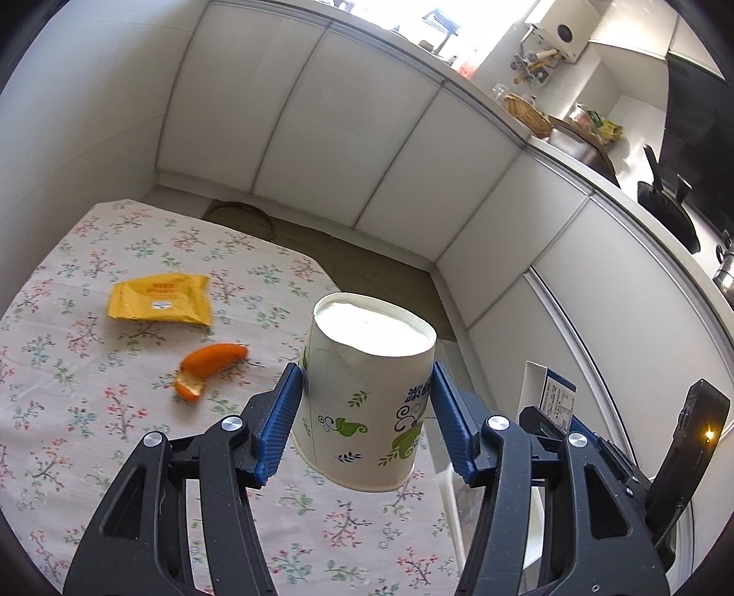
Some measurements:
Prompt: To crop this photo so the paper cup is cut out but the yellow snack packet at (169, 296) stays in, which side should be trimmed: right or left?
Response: right

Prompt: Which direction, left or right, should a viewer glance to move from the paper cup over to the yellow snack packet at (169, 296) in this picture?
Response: left

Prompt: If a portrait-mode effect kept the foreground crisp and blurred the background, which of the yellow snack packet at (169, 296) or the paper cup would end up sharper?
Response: the paper cup

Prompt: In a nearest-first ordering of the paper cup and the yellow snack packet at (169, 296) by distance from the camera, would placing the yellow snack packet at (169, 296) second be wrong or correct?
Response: correct

